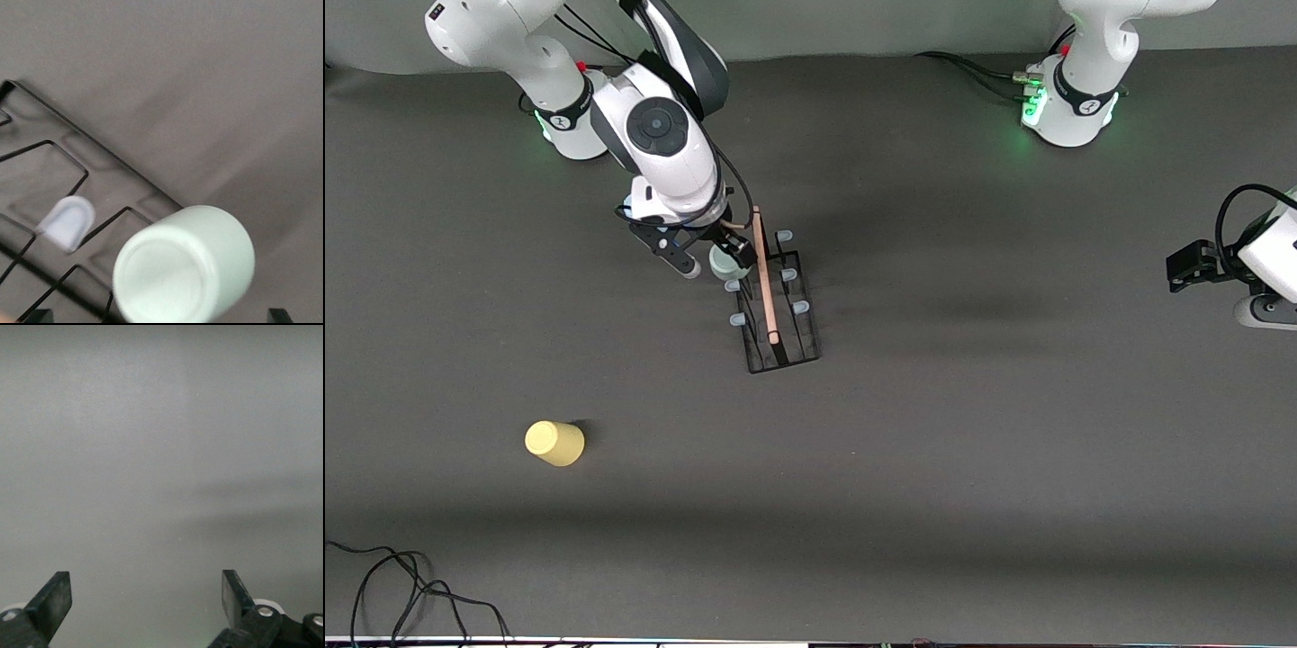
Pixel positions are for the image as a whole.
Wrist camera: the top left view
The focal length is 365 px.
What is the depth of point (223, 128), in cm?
31.9
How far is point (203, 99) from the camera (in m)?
0.313
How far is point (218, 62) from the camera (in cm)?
30.7
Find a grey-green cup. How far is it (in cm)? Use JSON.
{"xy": [184, 271], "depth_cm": 17.0}
